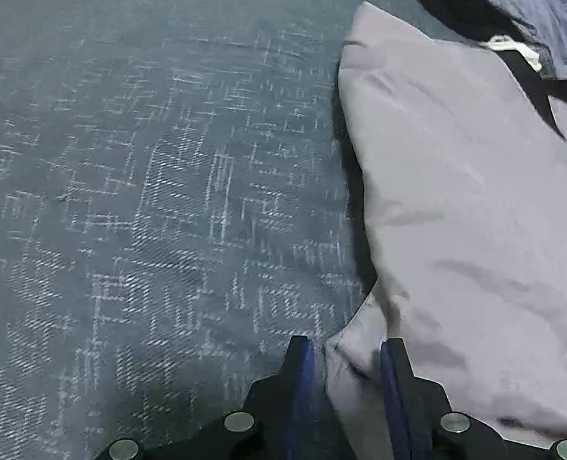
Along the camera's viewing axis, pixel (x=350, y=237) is 17.3 centimeters out.
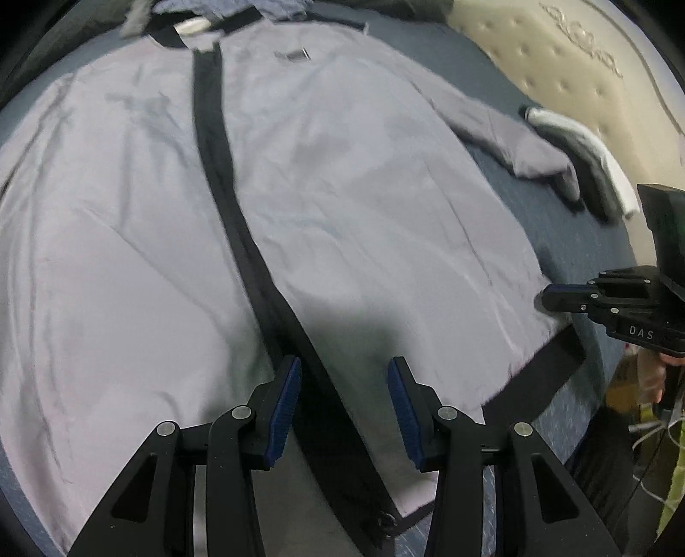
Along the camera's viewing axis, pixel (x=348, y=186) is 18.2 centimeters out.
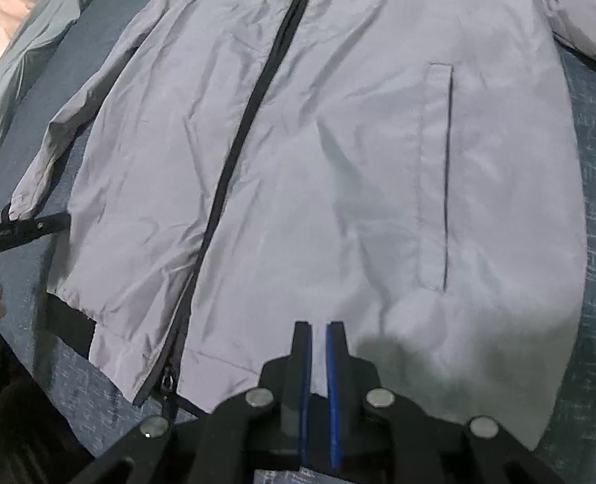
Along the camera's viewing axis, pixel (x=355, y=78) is 20.9 centimeters out.
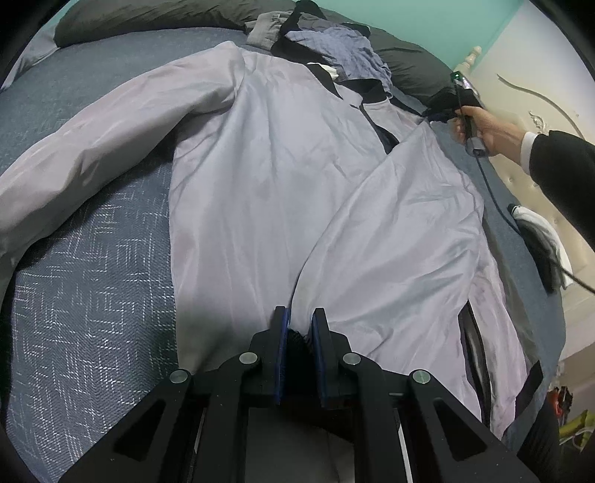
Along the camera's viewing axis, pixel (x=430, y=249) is 18.5 centimeters out.
